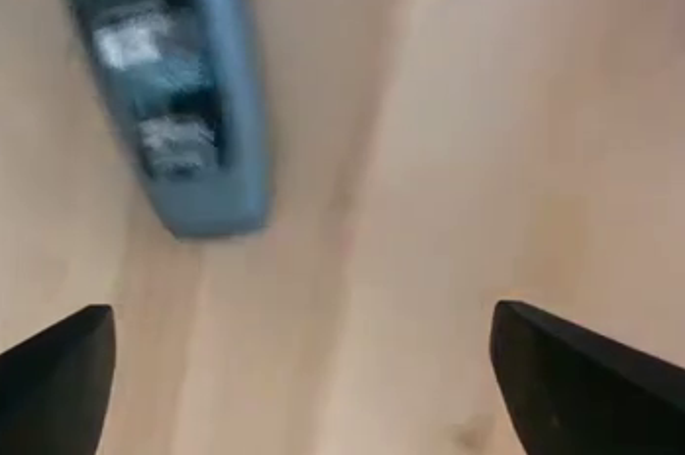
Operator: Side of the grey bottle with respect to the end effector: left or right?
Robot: left
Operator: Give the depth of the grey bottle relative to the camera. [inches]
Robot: 6.3
